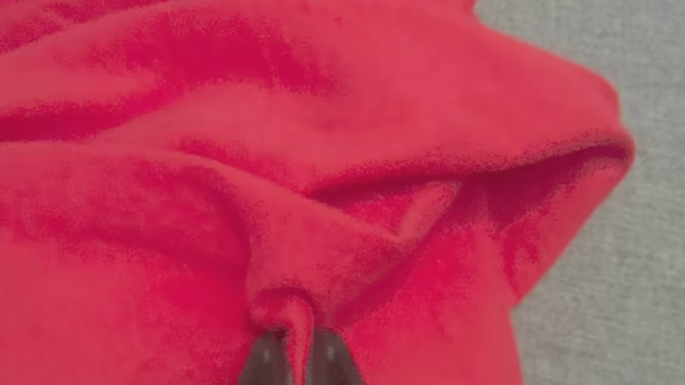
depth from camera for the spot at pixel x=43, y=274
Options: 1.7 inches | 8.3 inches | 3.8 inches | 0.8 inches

3.8 inches

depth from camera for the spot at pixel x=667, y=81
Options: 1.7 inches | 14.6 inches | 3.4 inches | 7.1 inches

7.1 inches

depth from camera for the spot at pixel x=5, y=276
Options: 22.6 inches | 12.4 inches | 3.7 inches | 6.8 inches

3.7 inches

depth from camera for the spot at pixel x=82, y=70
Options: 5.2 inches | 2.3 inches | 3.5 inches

5.2 inches

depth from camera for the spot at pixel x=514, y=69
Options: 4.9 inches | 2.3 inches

4.9 inches

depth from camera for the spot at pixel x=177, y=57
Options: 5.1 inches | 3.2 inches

5.1 inches

